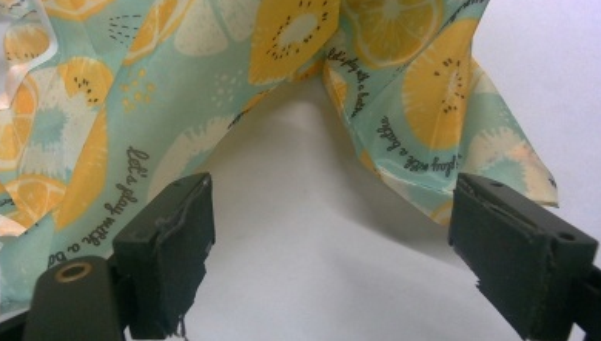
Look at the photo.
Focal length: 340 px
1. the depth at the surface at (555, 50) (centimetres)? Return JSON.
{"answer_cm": 20.0}
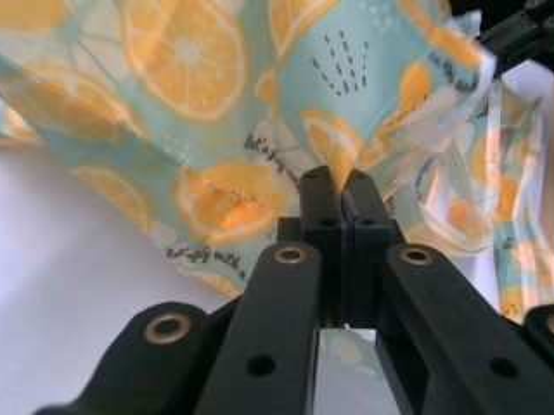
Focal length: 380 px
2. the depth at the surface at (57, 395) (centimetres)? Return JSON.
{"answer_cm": 15.8}
